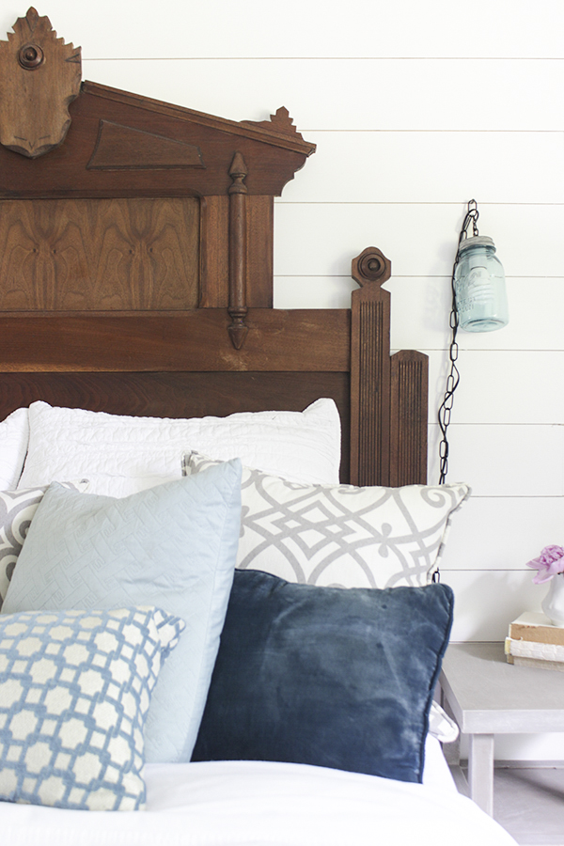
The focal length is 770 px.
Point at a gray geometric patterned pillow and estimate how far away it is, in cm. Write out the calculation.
Pixel: (340, 528)
Edge pixels: (182, 472), (445, 537)
Size in the image = √((445 - 182)² + (537 - 472)²) = 271 px
Actual size ≈ 44.7 cm
Distance from the camera = focal length × actual size / size in the image = 770 × 44.7 / 271 = 127.0 cm
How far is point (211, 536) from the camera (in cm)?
115.8
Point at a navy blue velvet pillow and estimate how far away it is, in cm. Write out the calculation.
Pixel: (325, 675)
Edge pixels: (209, 694), (442, 656)
Size in the image = √((442 - 209)² + (694 - 656)²) = 236 px
Actual size ≈ 33.5 cm
Distance from the camera = focal length × actual size / size in the image = 770 × 33.5 / 236 = 109.3 cm
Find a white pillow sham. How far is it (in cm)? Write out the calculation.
Pixel: (167, 441)
Edge pixels: (29, 449), (339, 441)
Size in the image = √((339 - 29)² + (449 - 441)²) = 310 px
Actual size ≈ 62.1 cm
Distance from the camera = focal length × actual size / size in the image = 770 × 62.1 / 310 = 154.2 cm
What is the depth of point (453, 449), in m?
1.85
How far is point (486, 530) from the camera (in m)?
1.85
